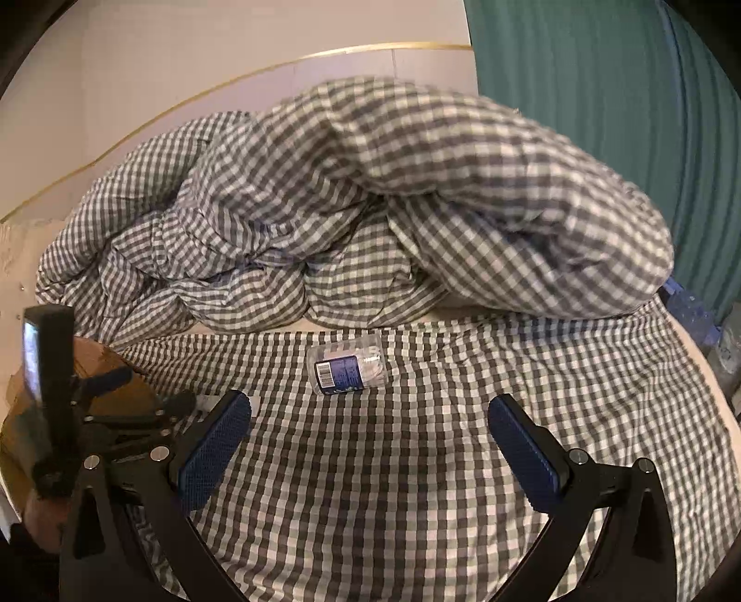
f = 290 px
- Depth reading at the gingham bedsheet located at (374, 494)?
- 237mm
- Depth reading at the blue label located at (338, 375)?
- 312mm
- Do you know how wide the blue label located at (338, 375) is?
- 48mm
